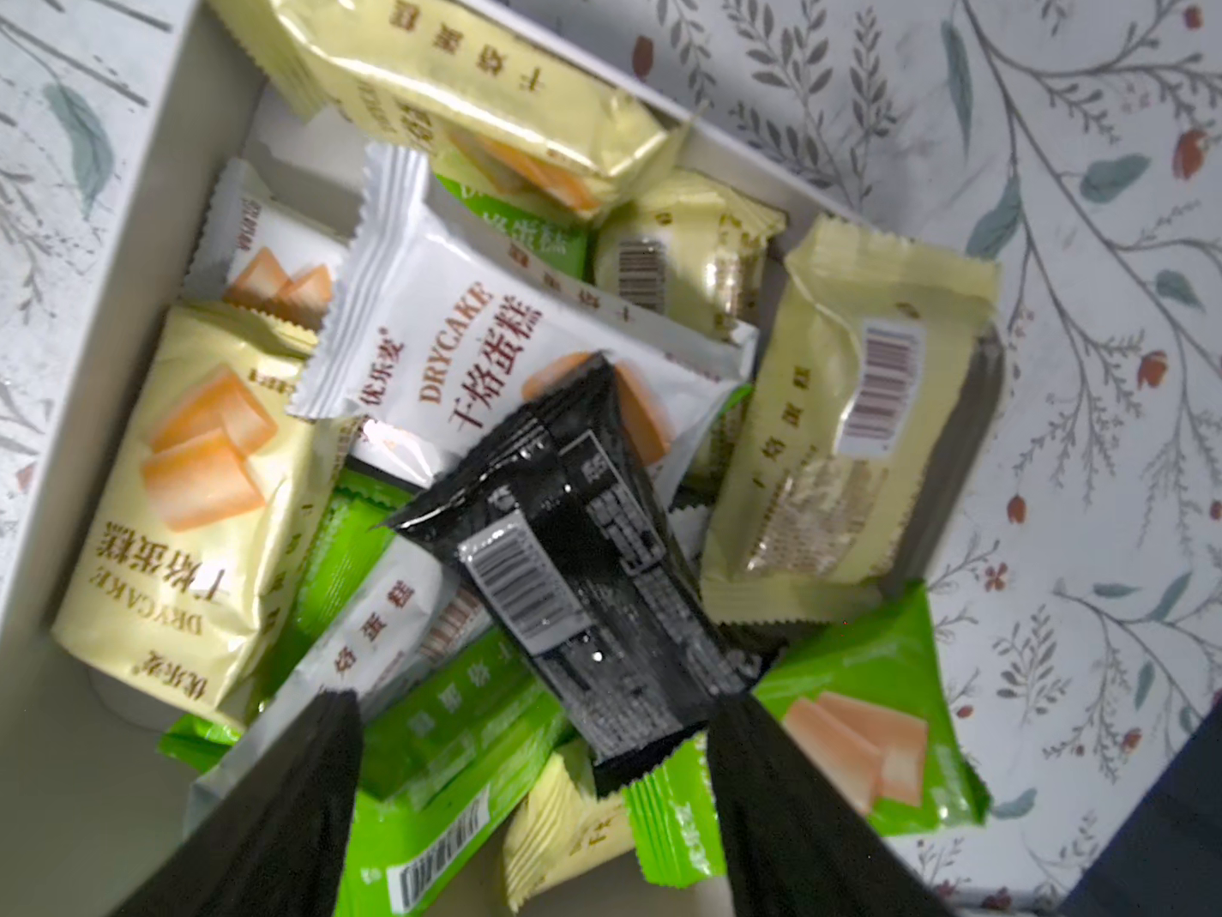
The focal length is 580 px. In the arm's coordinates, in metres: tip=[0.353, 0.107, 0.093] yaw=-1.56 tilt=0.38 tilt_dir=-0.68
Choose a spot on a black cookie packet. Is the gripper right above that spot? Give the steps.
Black cookie packet: pixel (541, 514)
Going straight down, the gripper lands at: (479, 525)
Offset right in the picture ≈ 0.003 m
Offset up in the picture ≈ 0.027 m
Picture right, in the arm's axes = (cos(yaw), sin(yaw)) = (cos(-1.56), sin(-1.56)) = (0.011, -1.000)
Picture up, in the arm's axes = (-sin(yaw), cos(yaw)) = (1.000, 0.011)
Move = offset right × picture right + offset up × picture up = 0.003 × (0.011, -1.000) + 0.027 × (1.000, 0.011) = (0.027, -0.003) m
Target = tip + move = (0.353, 0.107) + (0.027, -0.003) = (0.380, 0.104) m
Length of the move = √(0.027² + (-0.003)²) = 0.027 m
Lined up (within 0.02 m)? 0.027 ≥ 0.02, so no
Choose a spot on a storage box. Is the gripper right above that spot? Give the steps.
Storage box: pixel (66, 803)
Going straight down, the gripper lands at: (479, 525)
Offset right in the picture ≈ -0.097 m
Offset up in the picture ≈ -0.041 m
Picture right, in the arm's axes = (cos(yaw), sin(yaw)) = (cos(-1.56), sin(-1.56)) = (0.011, -1.000)
Picture up, in the arm's axes = (-sin(yaw), cos(yaw)) = (1.000, 0.011)
Move = offset right × picture right + offset up × picture up = -0.097 × (0.011, -1.000) + (-0.041) × (1.000, 0.011) = (-0.042, 0.097) m
Target = tip + move = (0.353, 0.107) + (-0.042, 0.097) = (0.311, 0.204) m
Length of the move = √((-0.042)² + 0.097²) = 0.106 m
Lined up (within 0.02 m)? 0.106 ≥ 0.02, so no
